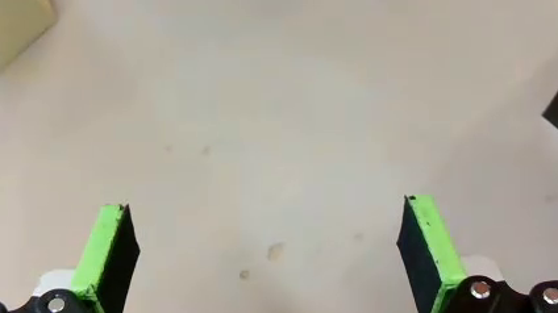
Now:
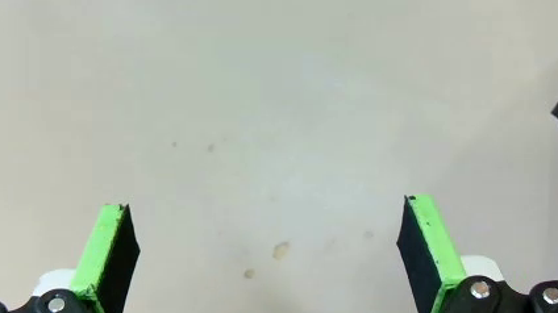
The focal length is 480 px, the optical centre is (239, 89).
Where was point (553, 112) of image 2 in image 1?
[544, 115]
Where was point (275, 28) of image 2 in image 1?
[270, 32]
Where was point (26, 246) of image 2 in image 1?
[24, 248]
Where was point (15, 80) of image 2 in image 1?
[11, 83]
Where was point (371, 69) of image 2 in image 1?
[365, 72]
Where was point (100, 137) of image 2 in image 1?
[97, 140]
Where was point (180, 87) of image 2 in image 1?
[176, 90]
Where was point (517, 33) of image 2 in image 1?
[509, 37]
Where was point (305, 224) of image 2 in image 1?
[300, 225]
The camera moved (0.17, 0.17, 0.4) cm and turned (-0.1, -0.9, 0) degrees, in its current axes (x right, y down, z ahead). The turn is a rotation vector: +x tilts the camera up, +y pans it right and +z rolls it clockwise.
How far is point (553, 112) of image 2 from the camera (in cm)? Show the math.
In image 1: (544, 115)
Lens distortion: too large to triangulate
Estimated depth: about 24.0 cm
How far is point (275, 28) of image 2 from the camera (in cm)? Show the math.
In image 1: (270, 32)
Lens distortion: small
Corrected for the turn = (270, 32) rotated by (0.1, 0.9, 0) degrees = (278, 31)
Shift in x = 278 - 275 = 3 px, too small to triangulate
Estimated depth: about 32.4 cm
